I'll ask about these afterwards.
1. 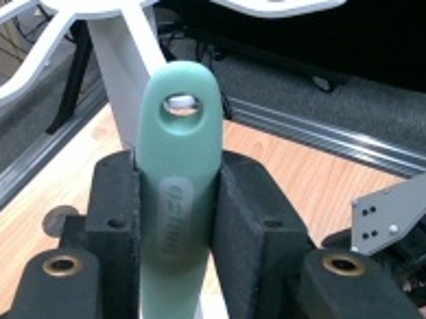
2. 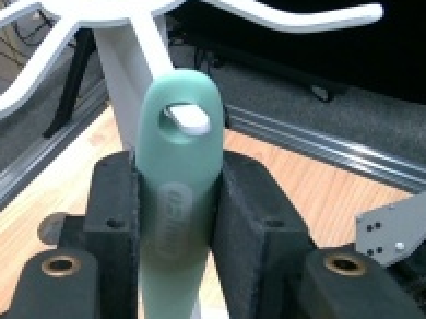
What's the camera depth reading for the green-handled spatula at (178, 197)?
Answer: Approx. 101mm
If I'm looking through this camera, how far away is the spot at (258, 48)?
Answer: Approx. 1611mm
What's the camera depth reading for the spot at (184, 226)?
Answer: Approx. 110mm
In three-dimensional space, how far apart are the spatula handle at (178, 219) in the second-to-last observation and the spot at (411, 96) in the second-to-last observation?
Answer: Approx. 1677mm
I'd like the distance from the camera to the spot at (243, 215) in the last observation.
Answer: Approx. 85mm
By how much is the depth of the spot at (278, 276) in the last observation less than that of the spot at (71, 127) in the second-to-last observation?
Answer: 1518mm
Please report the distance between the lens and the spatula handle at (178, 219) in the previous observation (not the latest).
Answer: Approx. 107mm
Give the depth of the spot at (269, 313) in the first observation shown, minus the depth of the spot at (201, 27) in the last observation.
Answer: -1578mm
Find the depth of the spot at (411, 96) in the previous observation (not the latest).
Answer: Approx. 1648mm
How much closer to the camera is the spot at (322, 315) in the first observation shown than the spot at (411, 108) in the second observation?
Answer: 1583mm
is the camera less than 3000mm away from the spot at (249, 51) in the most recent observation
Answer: Yes
